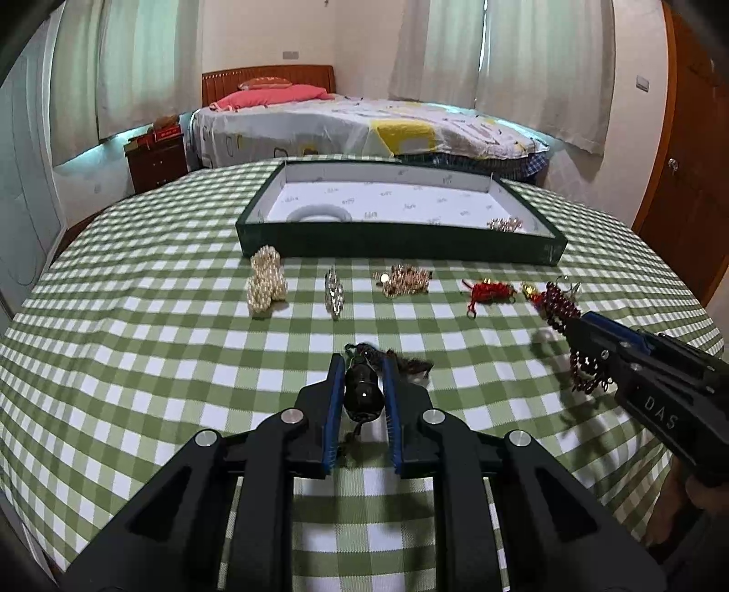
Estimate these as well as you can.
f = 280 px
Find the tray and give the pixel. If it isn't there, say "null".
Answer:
column 401, row 248
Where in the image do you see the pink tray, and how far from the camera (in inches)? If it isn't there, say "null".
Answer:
null
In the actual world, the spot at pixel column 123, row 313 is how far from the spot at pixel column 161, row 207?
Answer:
That's roughly 9.8 inches.
